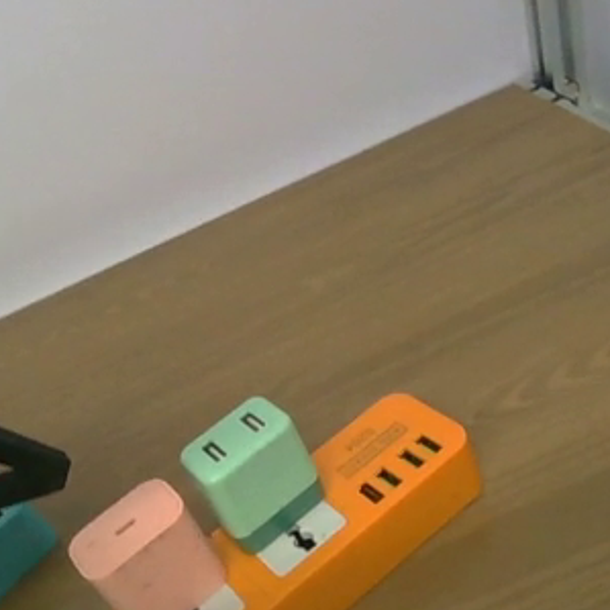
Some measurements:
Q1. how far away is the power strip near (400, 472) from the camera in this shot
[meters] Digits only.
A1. 0.310

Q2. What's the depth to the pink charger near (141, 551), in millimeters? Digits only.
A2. 270

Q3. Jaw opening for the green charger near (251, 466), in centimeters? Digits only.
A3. 4.0

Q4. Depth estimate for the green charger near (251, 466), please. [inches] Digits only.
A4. 11.2

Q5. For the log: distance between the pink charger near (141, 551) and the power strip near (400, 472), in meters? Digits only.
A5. 0.105

